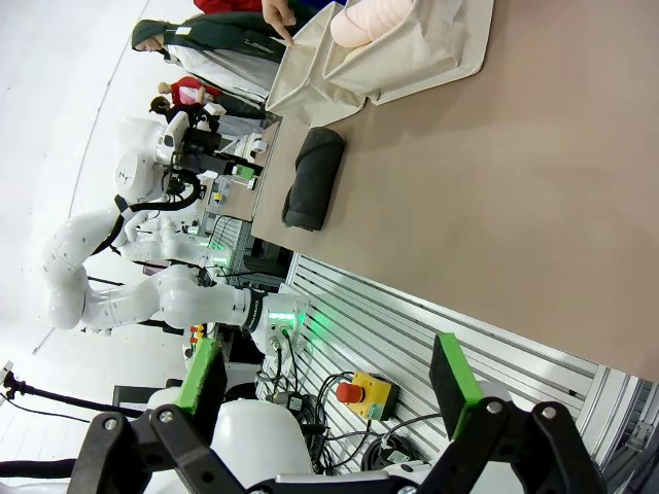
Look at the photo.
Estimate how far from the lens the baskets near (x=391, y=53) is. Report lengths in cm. 46.5 cm
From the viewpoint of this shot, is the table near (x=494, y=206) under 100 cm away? Yes
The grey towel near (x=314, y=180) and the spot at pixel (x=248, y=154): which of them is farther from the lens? The spot at pixel (x=248, y=154)
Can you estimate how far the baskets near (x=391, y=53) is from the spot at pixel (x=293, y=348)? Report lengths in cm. 81.1 cm
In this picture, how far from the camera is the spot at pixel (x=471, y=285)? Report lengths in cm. 39.6 cm
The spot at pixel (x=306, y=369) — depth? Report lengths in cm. 97.5 cm
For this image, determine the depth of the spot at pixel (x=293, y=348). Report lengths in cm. 103.7 cm
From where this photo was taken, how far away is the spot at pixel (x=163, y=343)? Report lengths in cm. 403.3 cm
